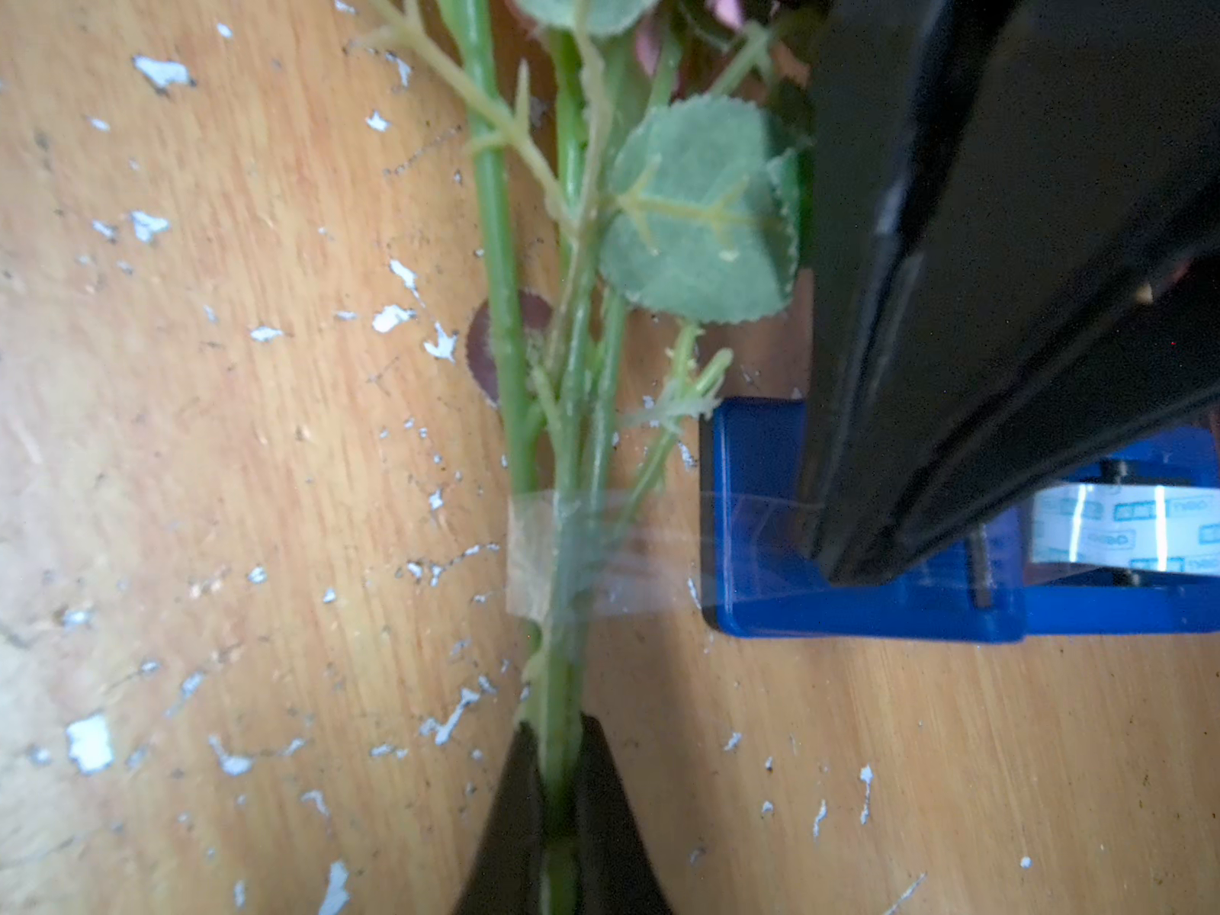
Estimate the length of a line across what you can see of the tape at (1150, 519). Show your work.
Real size ≈ 2.1 cm
Edges: (1136, 569), (1142, 485)
Size in pixels = √((1142 − 1136)² + (569 − 485)²) = 84 px
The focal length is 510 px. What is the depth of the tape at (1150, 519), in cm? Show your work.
Distance from the camera = focal length × real size ÷ size in pixels = 510 × 2.1 ÷ 84 = 12.8 cm
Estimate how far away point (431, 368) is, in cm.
11.7
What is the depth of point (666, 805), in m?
0.133
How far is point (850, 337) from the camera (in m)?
0.075
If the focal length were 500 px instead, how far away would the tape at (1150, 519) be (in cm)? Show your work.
Distance from the camera = focal length × real size ÷ size in pixels = 500 × 2.1 ÷ 84 = 12.5 cm
